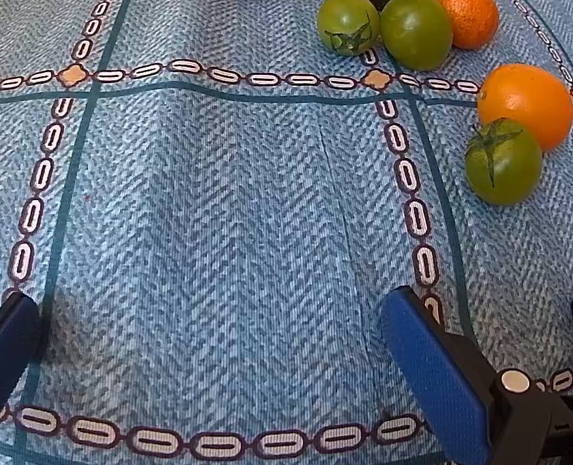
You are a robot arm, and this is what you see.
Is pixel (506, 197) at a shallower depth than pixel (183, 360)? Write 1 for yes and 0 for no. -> 0
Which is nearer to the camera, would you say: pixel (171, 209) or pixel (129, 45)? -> Pixel (171, 209)
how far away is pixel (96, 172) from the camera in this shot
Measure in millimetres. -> 127 millimeters
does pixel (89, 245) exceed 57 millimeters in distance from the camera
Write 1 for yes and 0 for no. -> 1
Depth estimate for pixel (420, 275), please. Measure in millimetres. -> 127 millimeters
